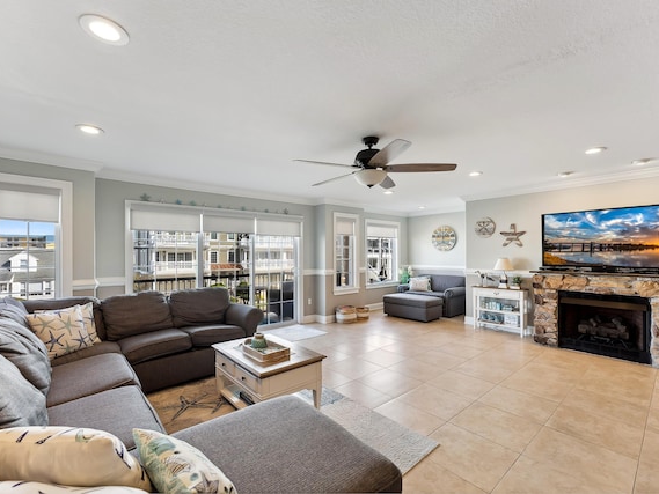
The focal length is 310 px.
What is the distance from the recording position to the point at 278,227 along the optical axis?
5828 mm

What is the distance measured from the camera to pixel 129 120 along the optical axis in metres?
2.58

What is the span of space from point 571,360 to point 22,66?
5874 mm

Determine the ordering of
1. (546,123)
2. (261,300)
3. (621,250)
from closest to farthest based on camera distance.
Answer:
(546,123), (621,250), (261,300)

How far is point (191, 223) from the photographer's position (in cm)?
481

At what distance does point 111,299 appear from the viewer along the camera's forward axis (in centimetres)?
338

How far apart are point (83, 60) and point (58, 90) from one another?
0.55 m

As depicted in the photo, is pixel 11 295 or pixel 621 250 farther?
pixel 621 250

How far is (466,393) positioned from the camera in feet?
9.95

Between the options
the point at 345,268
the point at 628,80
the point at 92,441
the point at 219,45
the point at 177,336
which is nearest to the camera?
the point at 92,441

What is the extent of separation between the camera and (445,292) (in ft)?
21.8

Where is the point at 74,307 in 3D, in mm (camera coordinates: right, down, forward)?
(-2461, 582, 2986)

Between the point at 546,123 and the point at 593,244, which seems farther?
the point at 593,244

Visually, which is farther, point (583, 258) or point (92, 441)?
point (583, 258)

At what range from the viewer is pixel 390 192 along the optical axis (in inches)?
215

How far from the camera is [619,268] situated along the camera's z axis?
425 centimetres

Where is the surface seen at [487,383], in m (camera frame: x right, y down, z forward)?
(1.63, 1.42, 3.27)

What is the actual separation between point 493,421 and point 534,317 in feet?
9.49

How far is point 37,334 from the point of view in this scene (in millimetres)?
2582

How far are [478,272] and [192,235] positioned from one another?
5.01 meters

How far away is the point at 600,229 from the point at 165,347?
18.8 ft

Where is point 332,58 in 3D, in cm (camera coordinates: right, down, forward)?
(2, -107, 177)

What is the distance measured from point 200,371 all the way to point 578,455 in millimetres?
3265
